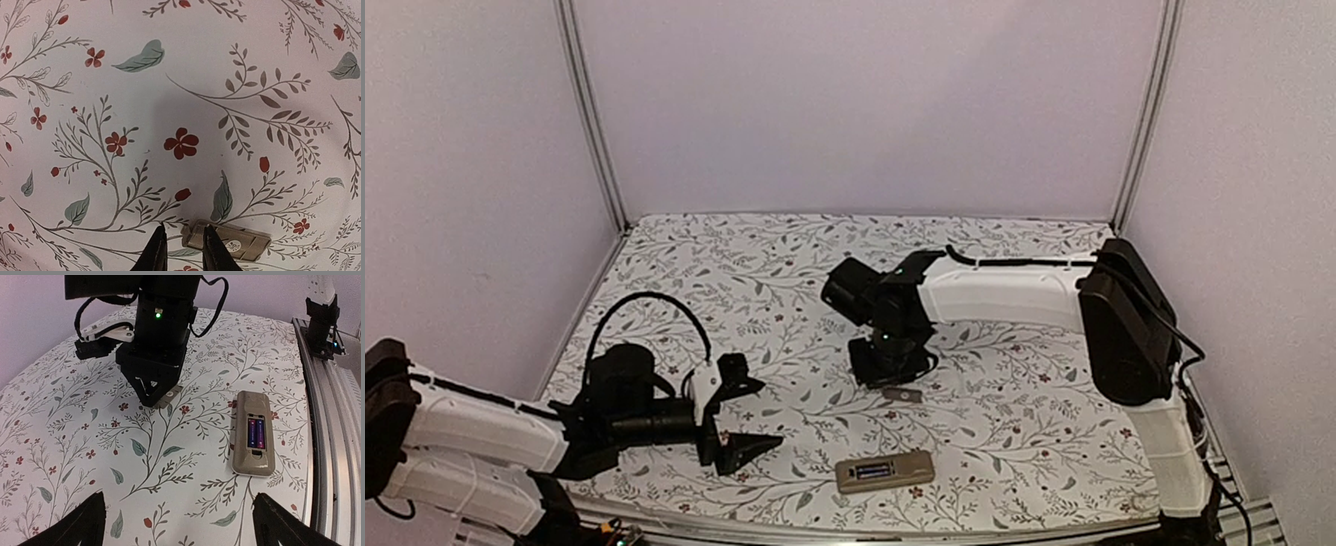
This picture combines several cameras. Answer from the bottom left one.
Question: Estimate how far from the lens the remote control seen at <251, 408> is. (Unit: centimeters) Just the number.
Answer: 24.3

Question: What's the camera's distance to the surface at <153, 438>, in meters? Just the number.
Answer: 0.246

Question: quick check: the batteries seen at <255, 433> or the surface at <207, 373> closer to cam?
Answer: batteries seen at <255, 433>

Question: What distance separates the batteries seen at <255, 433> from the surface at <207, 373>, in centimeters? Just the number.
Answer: 16.1

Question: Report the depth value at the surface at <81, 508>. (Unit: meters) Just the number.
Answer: 0.073

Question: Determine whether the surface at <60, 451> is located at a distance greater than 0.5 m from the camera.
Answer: no

